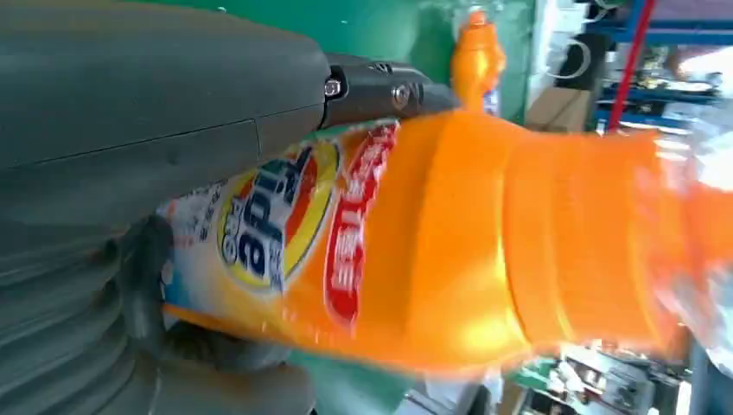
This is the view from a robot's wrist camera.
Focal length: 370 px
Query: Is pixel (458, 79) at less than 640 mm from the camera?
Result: yes
